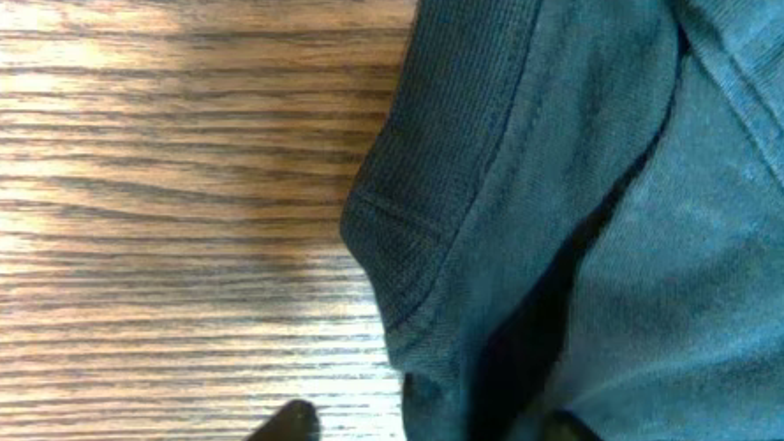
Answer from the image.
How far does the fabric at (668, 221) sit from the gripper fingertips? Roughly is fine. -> around 56 millimetres
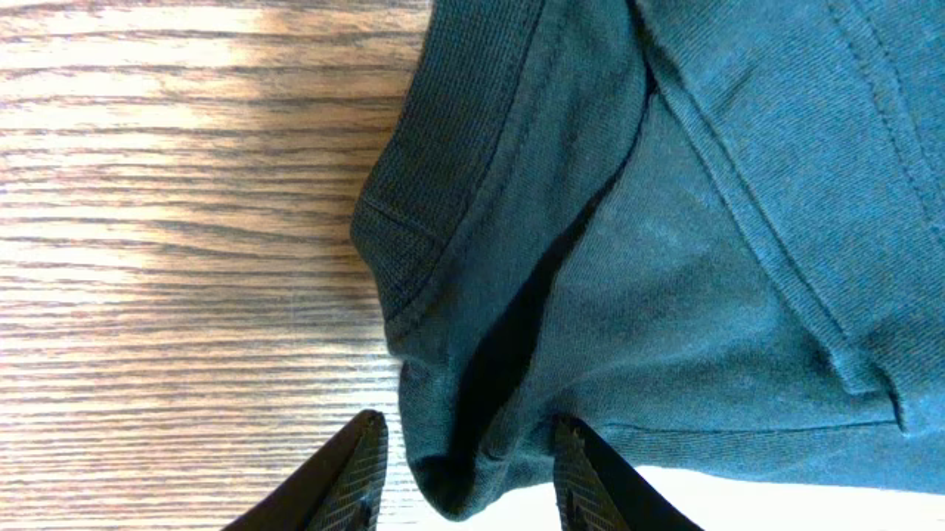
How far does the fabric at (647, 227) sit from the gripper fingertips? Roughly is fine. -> around 56 millimetres
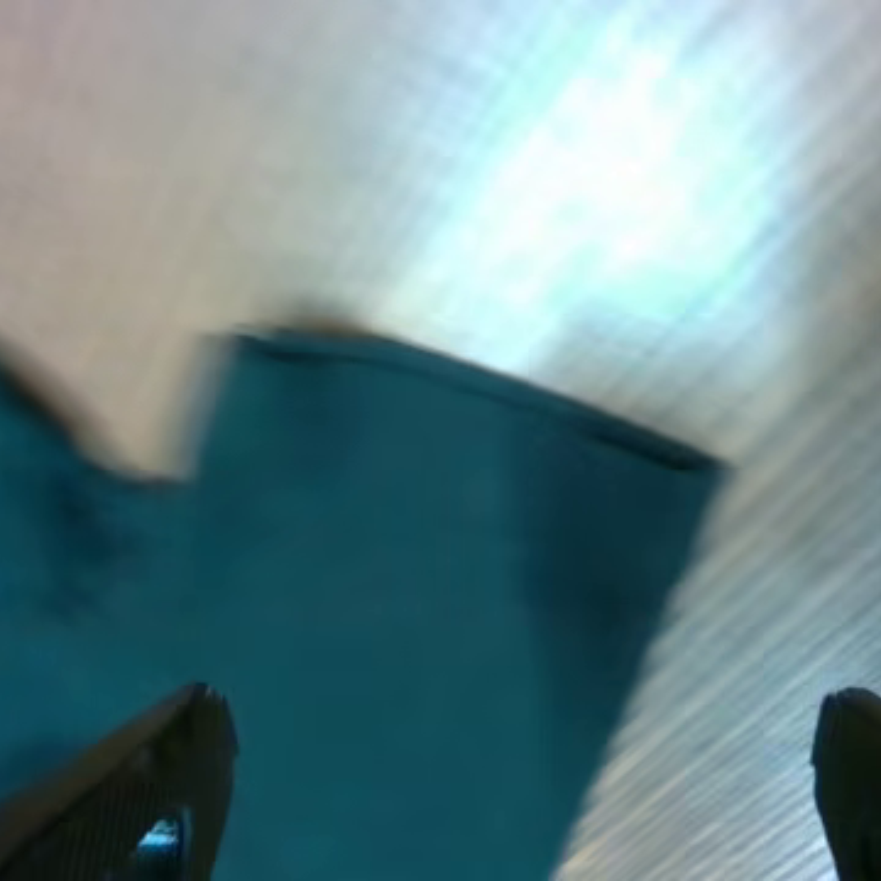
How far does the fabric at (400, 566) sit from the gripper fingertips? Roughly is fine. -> around 86 millimetres
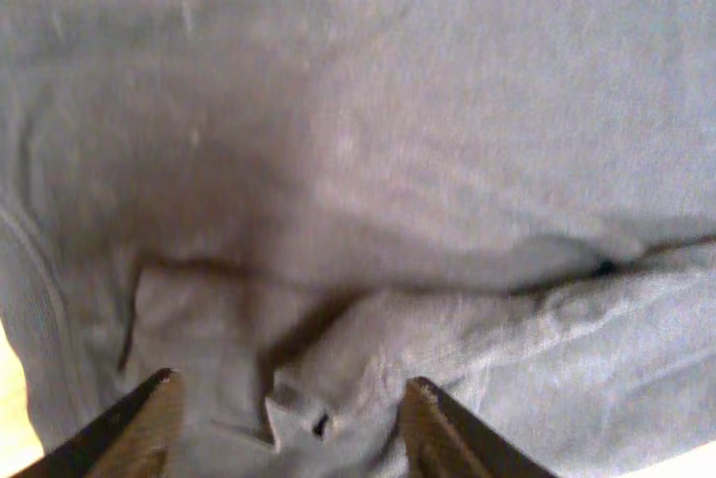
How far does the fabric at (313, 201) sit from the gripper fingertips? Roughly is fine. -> around 70 millimetres
